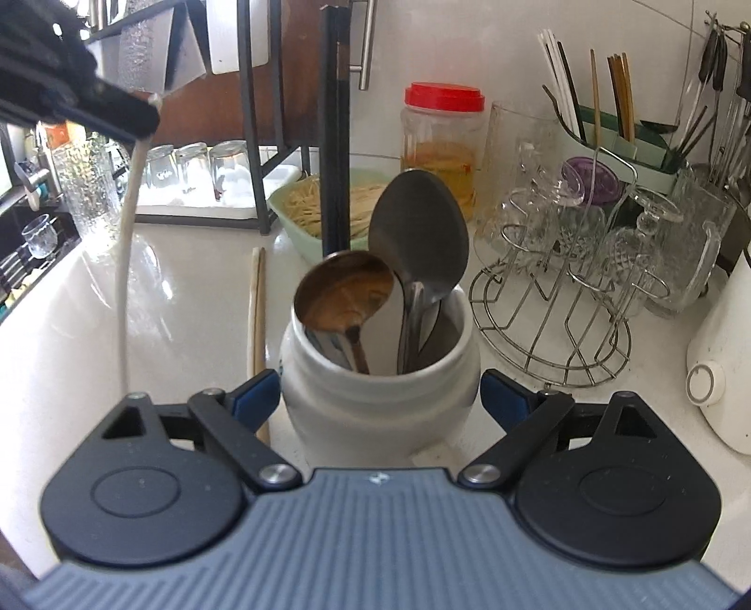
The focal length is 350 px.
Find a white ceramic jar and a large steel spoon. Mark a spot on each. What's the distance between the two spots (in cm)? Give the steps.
White ceramic jar: pixel (350, 420), depth ≈ 9.8 cm
Large steel spoon: pixel (418, 229), depth ≈ 10.3 cm
Difference in the image plane ≈ 6.1 cm
Depth difference = 10.3 - 9.8 = 0.5 cm
Total distance = √(difference in the image plane² + depth difference²) = √(6.1² + 0.5²) = 6.1 cm
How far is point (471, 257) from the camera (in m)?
0.37
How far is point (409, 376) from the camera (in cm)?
9.5
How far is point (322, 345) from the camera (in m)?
0.10
